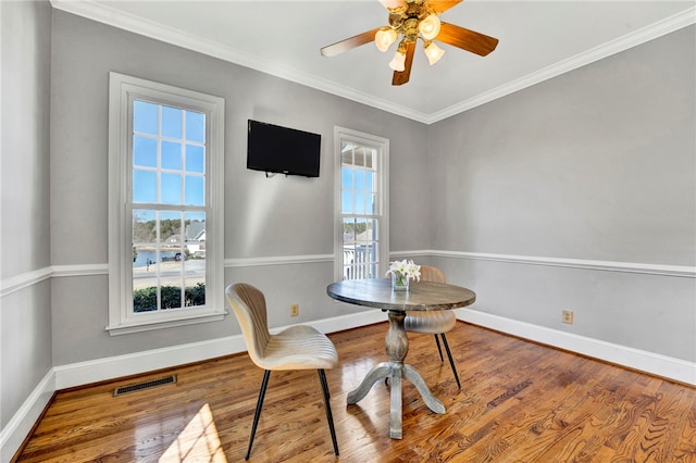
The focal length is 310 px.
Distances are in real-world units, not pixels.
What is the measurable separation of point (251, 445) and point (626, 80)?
3951mm

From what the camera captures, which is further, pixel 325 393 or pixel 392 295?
pixel 392 295

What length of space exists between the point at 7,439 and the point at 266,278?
1889 mm

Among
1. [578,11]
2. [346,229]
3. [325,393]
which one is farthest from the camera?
[346,229]

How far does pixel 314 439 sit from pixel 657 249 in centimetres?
301

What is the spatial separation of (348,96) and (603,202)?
9.22 feet

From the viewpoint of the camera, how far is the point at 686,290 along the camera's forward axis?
7.92ft

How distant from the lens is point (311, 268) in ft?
11.2

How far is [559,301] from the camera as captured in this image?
3.12 m

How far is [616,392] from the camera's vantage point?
2.27 metres

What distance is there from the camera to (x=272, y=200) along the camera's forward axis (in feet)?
10.3

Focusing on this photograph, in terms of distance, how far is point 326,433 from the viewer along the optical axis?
5.85ft

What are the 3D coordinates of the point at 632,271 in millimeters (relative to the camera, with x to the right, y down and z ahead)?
(2439, 340, 2658)

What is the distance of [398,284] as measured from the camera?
2090 millimetres

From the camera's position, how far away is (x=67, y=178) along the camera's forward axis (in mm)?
2258

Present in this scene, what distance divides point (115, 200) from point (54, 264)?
0.59 m

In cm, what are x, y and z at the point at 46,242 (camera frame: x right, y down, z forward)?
(-207, 8, 212)

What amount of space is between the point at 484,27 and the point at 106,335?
3.86 metres

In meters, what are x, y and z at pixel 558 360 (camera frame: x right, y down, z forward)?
(1.92, 1.18, 2.83)

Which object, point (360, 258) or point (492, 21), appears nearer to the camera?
point (492, 21)

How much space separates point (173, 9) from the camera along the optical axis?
2.37 metres

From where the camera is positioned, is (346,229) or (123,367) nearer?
(123,367)

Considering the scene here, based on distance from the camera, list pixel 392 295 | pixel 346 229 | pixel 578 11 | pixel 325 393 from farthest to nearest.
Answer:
pixel 346 229
pixel 578 11
pixel 392 295
pixel 325 393
